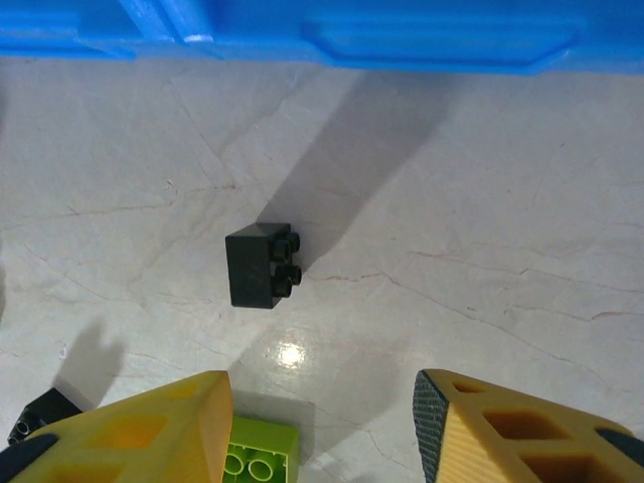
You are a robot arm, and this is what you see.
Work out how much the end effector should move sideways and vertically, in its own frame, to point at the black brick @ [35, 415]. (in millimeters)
171 left; 124 down
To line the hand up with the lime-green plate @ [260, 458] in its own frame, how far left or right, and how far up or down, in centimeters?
3.1 left; 11.4 down
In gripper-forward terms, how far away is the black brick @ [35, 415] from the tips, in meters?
0.097
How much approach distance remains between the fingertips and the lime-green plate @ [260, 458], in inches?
2.5
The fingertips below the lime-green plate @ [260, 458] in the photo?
no
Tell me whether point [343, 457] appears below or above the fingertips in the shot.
below
